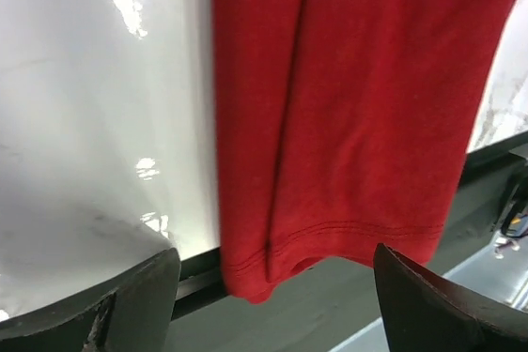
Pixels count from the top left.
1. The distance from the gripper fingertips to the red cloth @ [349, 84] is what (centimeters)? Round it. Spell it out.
Seven centimetres.
